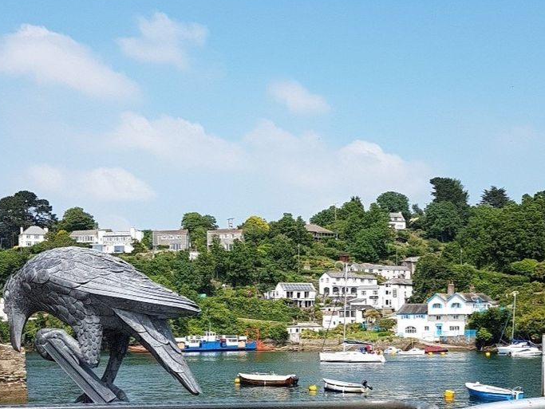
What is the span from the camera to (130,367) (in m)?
59.0

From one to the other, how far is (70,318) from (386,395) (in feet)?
122

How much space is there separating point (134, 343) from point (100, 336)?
1812mm

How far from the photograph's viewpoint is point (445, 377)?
176 ft

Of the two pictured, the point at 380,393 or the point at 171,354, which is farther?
the point at 380,393

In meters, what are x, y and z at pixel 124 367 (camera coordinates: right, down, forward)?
(-10.38, 11.46, 57.97)

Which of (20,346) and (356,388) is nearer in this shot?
(20,346)

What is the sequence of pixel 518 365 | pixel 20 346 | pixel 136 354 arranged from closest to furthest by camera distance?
pixel 20 346 < pixel 518 365 < pixel 136 354

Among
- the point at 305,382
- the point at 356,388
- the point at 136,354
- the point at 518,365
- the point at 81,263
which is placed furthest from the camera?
the point at 136,354

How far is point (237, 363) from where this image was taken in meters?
68.2

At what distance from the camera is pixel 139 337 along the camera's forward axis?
7319mm

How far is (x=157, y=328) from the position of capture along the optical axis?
7.37 m

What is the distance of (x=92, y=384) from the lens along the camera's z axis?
663 cm

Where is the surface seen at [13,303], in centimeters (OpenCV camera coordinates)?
(-252, 97, 808)

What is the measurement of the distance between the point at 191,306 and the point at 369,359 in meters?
61.9

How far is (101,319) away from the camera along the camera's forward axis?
7.22 m

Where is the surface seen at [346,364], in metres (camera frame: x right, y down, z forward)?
(5.99, 12.95, 66.19)

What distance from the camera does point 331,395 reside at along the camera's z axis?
43026 mm

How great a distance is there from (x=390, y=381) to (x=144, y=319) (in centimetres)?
4583

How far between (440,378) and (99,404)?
173 ft

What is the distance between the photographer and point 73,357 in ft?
23.0

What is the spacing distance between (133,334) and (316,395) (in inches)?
1462
